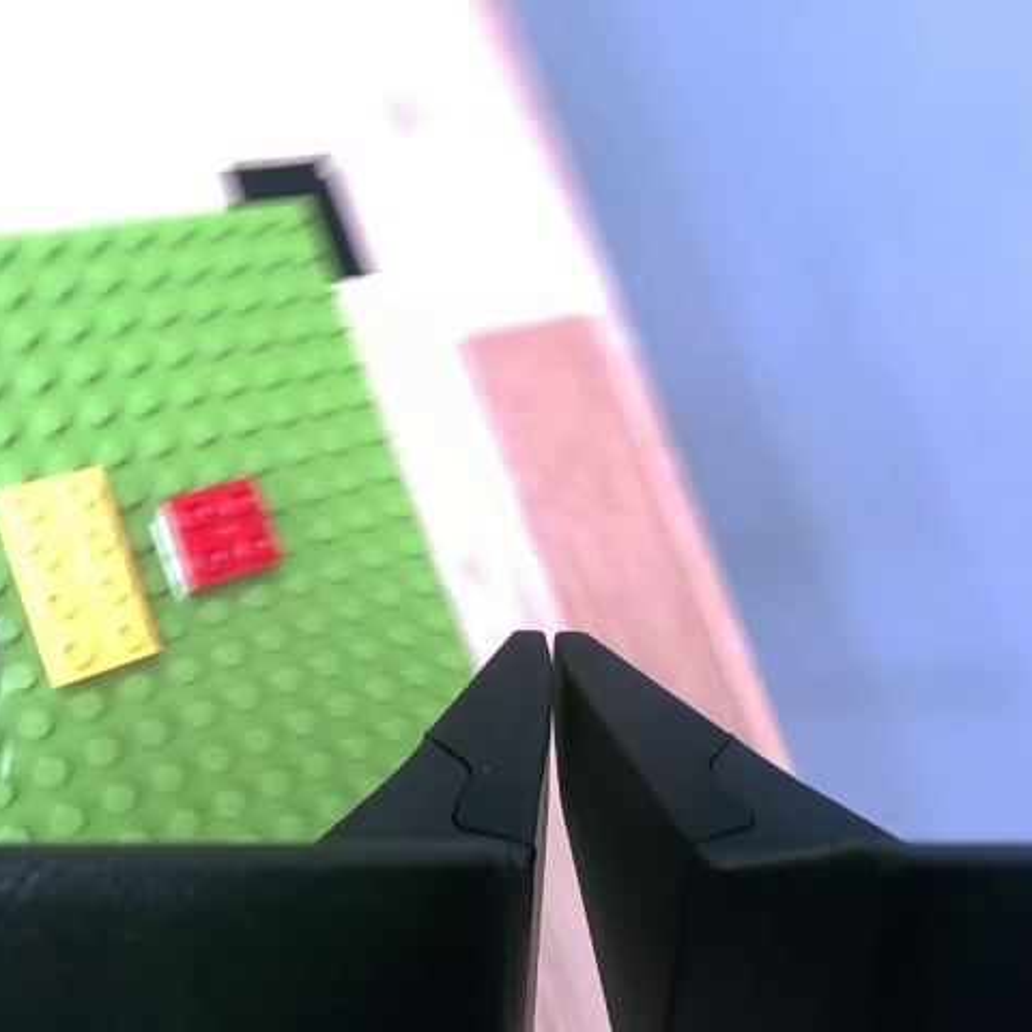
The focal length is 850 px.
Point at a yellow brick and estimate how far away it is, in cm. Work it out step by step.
Location: (65, 538)
Opposite edges: (45, 481), (107, 668)
Size in pixels = √((107 - 45)² + (668 - 481)²) = 197 px
Physical size ≈ 6.4 cm
Distance from the camera = focal length × physical size / size in pixels = 850 × 6.4 / 197 = 27.6 cm
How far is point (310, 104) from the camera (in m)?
0.369
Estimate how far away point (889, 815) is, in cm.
103.2
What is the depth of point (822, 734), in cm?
108.8
